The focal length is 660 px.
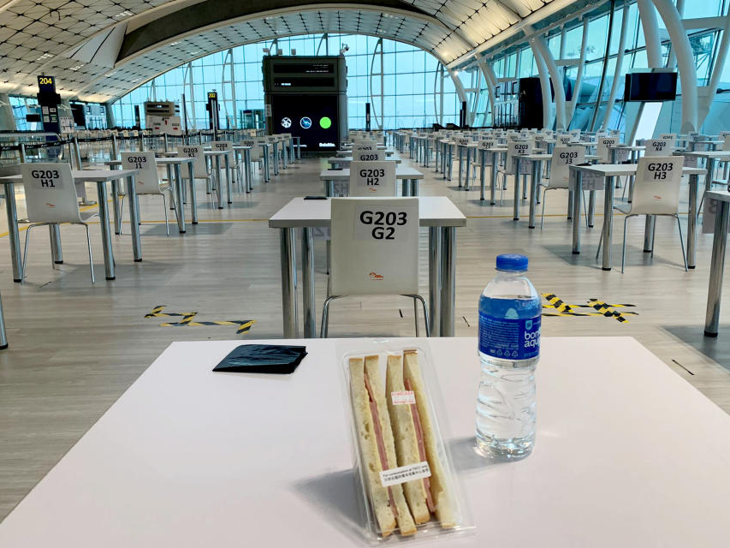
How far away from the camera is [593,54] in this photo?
1956 centimetres

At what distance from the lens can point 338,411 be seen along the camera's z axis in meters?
1.11

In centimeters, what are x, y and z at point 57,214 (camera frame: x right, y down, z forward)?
(-233, -45, 504)

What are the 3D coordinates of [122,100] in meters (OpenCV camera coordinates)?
(-18.40, -13.17, 50.54)

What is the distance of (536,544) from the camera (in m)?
0.75

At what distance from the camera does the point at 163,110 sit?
46.9 feet

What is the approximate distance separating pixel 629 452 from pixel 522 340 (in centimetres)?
23

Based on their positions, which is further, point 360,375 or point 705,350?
point 705,350

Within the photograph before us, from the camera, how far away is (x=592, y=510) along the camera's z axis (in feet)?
2.69

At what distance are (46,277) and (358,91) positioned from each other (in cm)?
3439

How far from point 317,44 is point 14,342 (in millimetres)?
40706

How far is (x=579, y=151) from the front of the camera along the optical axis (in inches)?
291

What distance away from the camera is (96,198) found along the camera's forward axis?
10591 mm

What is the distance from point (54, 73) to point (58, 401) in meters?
41.5

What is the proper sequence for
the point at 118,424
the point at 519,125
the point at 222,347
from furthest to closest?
1. the point at 519,125
2. the point at 222,347
3. the point at 118,424

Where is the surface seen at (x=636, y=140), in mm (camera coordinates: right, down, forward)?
(6161, -3022, 14878)

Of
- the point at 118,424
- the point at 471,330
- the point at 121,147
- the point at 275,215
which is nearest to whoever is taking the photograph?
the point at 118,424

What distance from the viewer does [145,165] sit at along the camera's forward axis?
716 cm

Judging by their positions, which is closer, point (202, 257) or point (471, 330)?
point (471, 330)

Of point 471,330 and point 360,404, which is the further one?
point 471,330

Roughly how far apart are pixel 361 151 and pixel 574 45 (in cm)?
1627

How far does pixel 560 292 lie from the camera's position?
185 inches

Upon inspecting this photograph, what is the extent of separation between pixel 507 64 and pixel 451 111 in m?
8.23
